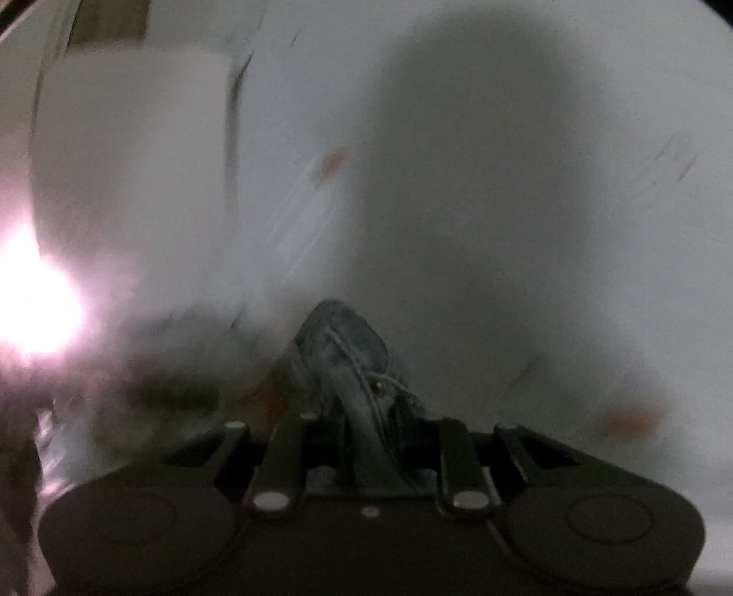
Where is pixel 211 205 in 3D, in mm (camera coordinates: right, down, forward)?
(-286, -191, 528)

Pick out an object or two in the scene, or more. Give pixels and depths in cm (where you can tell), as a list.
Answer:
- pale sheet (504,161): 23.2 cm
- denim shorts (348,348)
- harsh lamp (32,302)

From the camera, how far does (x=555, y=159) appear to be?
0.20m

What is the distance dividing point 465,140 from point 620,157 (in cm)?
12.8

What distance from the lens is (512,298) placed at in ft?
0.81

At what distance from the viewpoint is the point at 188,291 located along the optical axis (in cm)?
56.9

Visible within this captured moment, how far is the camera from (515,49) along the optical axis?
0.20 meters

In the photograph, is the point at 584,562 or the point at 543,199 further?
the point at 543,199

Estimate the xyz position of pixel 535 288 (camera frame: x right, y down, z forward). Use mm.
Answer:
(119, -19, 232)

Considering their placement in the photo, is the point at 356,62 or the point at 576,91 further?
the point at 356,62

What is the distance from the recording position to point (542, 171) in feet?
0.70

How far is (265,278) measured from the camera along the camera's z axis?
0.43 m

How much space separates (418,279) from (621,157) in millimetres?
201

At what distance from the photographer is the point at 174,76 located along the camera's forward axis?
0.44 metres

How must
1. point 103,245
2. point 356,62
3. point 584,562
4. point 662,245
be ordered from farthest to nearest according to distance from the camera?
point 103,245 > point 356,62 > point 662,245 > point 584,562

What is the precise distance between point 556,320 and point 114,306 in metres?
0.65

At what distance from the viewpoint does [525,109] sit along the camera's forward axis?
211 millimetres

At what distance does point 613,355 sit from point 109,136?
744 mm
